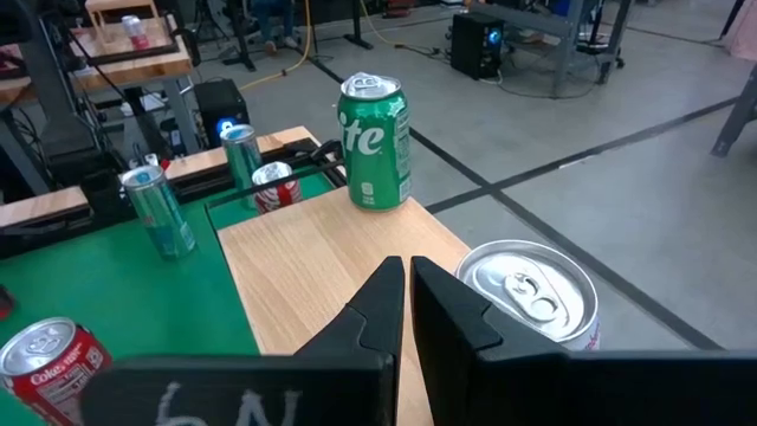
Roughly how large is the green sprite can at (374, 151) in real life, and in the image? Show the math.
Actual span ≈ 12.6 cm
Endpoints: (372, 75), (376, 209)
Span in pixels = √((376 - 372)² + (209 - 75)²) = 134 px
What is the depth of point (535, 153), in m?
2.406
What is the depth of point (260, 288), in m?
0.326
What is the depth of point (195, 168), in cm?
78.8
